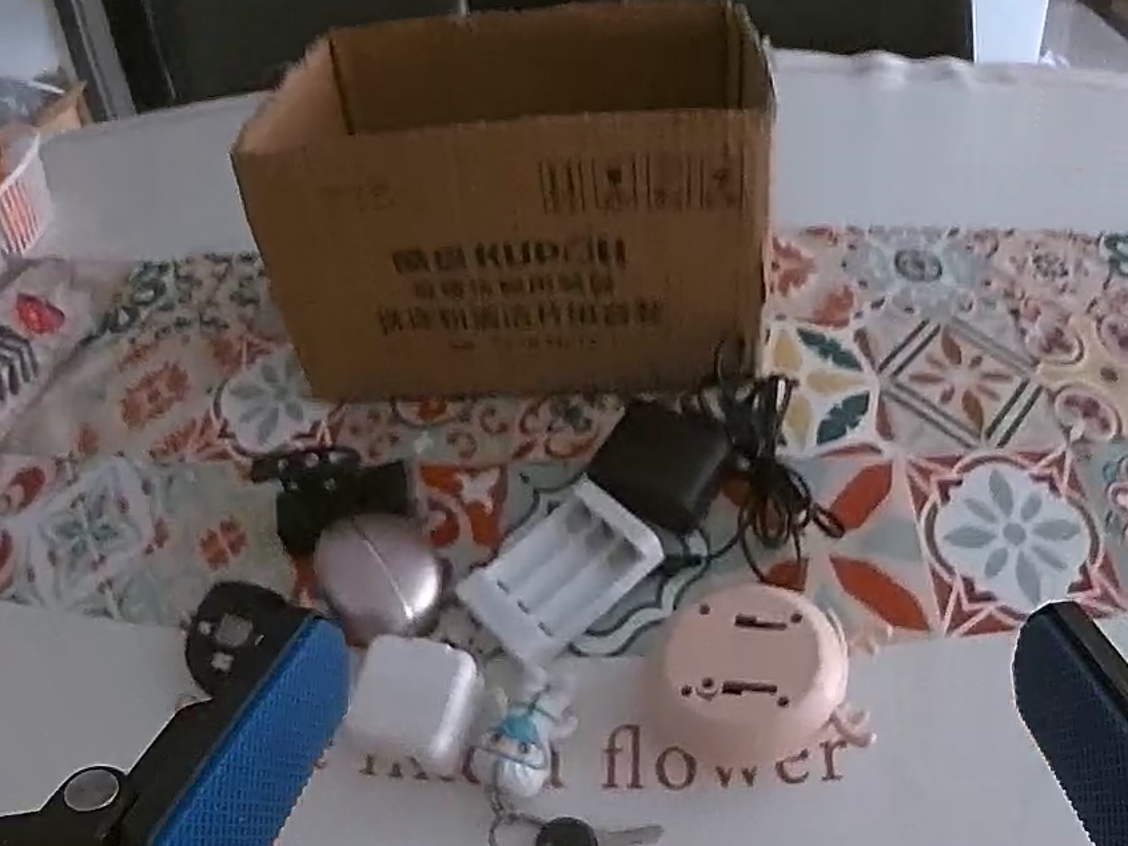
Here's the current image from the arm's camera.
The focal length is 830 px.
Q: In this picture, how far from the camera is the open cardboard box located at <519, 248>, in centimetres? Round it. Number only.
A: 34
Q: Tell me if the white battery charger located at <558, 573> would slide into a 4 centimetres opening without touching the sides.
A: no
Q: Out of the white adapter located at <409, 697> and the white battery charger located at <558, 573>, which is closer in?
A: white adapter
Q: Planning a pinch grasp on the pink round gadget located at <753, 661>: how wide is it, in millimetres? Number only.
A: 68
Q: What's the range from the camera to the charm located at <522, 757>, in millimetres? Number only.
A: 254
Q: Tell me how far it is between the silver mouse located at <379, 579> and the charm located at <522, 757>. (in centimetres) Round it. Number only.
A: 9
